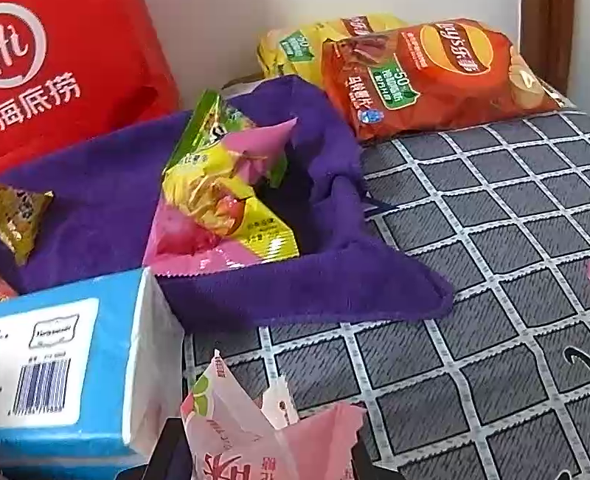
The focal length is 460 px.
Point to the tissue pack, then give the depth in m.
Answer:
(30, 374), 0.171 m

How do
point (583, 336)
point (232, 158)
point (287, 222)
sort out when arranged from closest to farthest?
point (583, 336) → point (232, 158) → point (287, 222)

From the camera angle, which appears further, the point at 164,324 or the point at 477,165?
the point at 477,165

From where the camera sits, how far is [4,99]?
13.60 inches

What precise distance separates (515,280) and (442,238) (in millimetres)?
53

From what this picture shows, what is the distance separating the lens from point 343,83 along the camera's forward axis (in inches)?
13.67

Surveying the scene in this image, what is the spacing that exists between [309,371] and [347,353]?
0.070 ft

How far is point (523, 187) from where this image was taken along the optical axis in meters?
0.29

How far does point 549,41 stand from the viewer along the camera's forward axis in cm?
50.2

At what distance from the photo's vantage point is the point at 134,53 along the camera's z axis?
356 mm

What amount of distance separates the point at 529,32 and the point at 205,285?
22.25 inches

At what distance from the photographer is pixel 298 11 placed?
478 mm

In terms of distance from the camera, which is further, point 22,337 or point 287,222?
point 287,222

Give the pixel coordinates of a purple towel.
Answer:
(104, 205)

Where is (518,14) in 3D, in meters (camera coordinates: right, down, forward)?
(0.305, -0.320, 0.515)

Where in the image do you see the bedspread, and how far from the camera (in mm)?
[547, 331], 206 mm

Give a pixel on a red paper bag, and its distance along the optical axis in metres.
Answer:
[22,35], 0.310 metres

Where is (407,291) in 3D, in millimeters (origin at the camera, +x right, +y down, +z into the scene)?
(57, 25, 224)

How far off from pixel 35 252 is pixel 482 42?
16.24 inches

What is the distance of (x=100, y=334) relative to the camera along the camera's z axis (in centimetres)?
18.0

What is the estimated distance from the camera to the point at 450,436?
0.18 m
